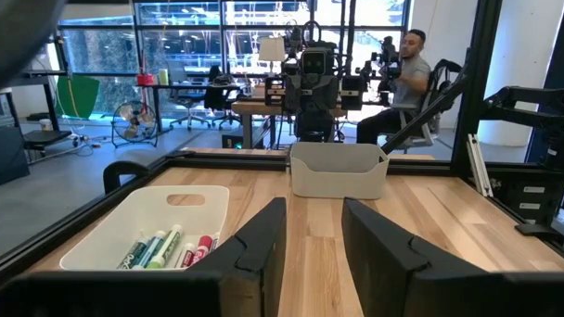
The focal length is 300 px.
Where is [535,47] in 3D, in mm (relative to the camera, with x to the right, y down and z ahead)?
(2878, -1258, 3313)

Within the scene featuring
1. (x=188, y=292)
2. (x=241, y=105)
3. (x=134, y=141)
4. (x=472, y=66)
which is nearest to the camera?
(x=188, y=292)

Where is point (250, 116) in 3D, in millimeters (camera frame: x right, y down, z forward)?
(-216, -295, 2111)

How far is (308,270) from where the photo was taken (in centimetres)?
39.4

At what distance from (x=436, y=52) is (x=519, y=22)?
0.881 meters

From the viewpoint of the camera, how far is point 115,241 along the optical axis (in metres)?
0.377

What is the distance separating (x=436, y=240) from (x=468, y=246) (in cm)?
4.6

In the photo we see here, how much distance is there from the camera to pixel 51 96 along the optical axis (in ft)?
13.206

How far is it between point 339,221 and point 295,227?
81 millimetres

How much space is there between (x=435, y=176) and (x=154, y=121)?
4.486 meters

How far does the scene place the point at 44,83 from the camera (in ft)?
12.825

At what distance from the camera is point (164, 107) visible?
4861 mm

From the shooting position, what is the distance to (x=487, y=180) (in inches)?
25.15

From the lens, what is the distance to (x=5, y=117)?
3485 millimetres

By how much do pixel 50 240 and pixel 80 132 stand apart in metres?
4.749

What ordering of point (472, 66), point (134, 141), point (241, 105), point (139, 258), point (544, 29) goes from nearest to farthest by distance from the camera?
point (139, 258)
point (472, 66)
point (241, 105)
point (544, 29)
point (134, 141)

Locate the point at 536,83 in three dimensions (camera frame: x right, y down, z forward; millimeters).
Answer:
(2937, -861, 3365)

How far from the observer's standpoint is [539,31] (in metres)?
3.273

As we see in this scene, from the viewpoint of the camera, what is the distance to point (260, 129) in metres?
2.967

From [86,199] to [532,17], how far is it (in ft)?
16.271

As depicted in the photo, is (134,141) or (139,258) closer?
(139,258)

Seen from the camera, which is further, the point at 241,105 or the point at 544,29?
the point at 544,29

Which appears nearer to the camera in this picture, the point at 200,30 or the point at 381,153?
the point at 381,153
